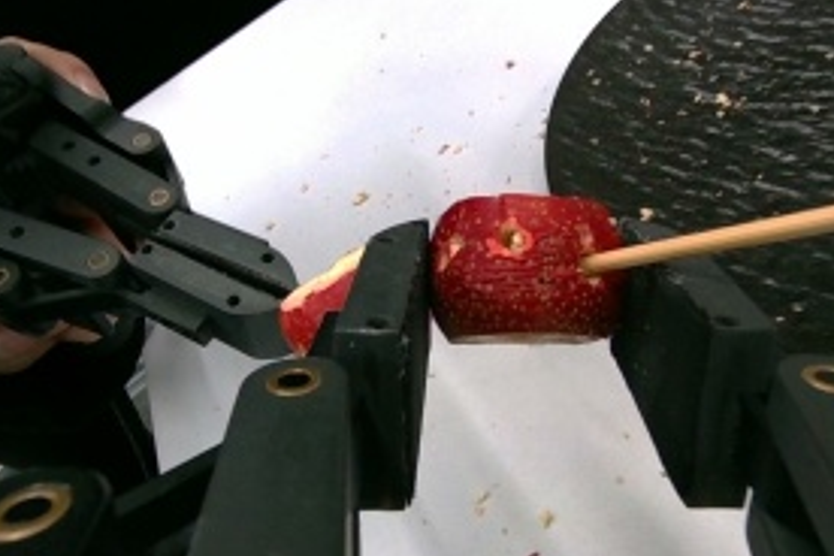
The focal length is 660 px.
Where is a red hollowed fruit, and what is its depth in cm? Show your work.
Position in the image: (512, 240)
Edges: (527, 194), (527, 339)
Apparent span = 339 - 194 = 145 px
Physical span ≈ 2.1 cm
Depth = focal length × physical span / apparent span = 660 × 2.1 / 145 = 9.6 cm
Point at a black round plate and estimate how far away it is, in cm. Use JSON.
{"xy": [775, 77], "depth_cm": 21.1}
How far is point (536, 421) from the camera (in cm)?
18.1
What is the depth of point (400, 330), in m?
0.07
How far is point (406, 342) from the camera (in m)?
0.07
